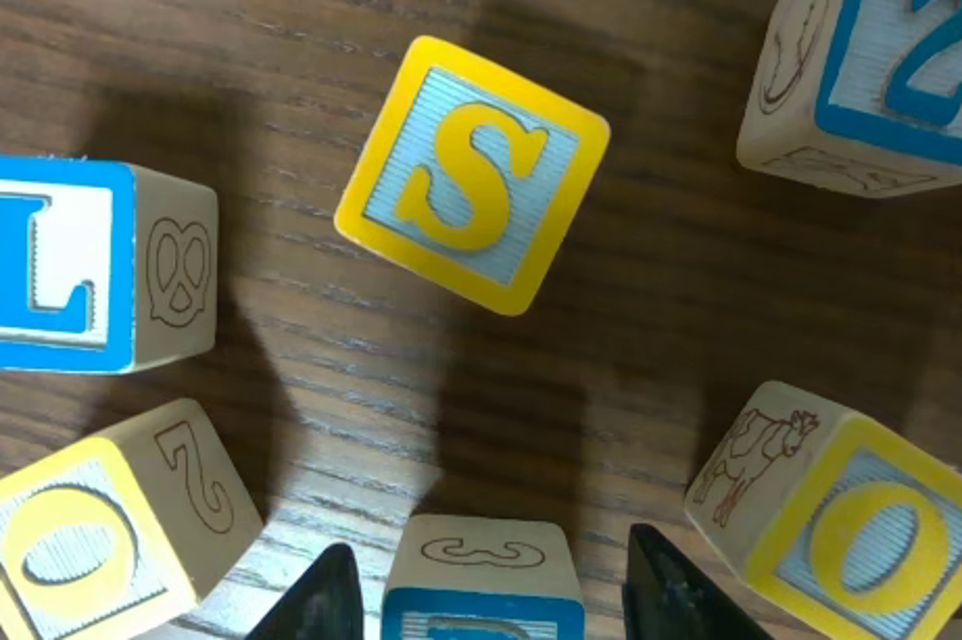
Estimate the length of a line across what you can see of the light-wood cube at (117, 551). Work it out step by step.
Real size ≈ 2.9 cm
Opposite edges: (65, 448), (154, 625)
Size in pixels = sqrt((154 - 65)^2 + (625 - 448)^2) = 198 px
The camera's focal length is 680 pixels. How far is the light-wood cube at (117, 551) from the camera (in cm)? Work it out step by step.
Depth = focal length * real size / size in pixels = 680 * 2.9 / 198 = 10.0 cm
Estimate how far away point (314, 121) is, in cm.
12.2
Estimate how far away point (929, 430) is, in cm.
12.5
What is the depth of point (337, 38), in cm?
12.1
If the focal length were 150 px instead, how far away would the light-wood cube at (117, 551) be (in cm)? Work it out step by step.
Depth = focal length * real size / size in pixels = 150 * 2.9 / 198 = 2.2 cm
